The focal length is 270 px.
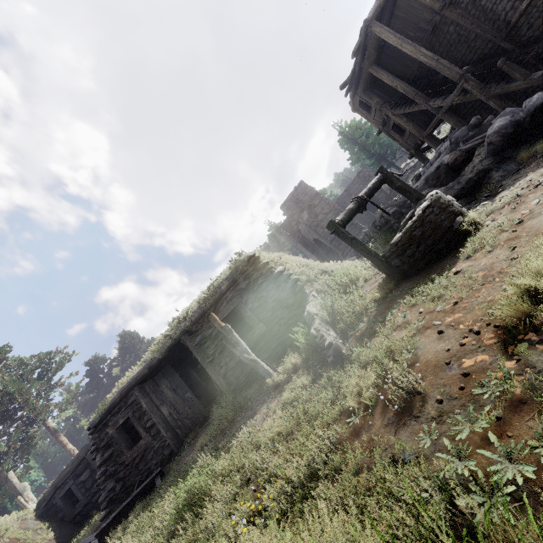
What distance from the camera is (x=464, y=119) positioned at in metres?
16.5

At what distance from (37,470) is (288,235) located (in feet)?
138

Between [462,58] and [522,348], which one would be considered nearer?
[522,348]

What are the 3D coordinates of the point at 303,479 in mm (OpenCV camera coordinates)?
(335, 2192, 2857)

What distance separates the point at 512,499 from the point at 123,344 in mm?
51029

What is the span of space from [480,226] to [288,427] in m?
4.61

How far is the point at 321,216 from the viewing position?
936 inches

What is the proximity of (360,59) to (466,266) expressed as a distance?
1647cm

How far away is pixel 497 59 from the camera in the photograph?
1213 centimetres

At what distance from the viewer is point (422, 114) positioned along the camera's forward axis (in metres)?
16.9

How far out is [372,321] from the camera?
4793mm

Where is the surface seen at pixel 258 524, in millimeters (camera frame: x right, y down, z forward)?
(-145, 2797, 2998)

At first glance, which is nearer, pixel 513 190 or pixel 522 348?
pixel 522 348

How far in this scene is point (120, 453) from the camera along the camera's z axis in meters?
9.18

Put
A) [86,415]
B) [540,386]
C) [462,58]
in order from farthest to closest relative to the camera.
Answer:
[86,415]
[462,58]
[540,386]

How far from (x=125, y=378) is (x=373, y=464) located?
31.0ft

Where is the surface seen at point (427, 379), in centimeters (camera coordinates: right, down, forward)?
(161, 112, 281)

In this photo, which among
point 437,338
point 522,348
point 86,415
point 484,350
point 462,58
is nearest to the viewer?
point 522,348

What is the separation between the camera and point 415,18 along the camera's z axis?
45.2 ft

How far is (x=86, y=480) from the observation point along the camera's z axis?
12.1 metres

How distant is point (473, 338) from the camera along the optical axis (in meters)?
2.77

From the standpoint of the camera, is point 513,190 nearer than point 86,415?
Yes

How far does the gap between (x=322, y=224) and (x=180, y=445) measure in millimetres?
19303
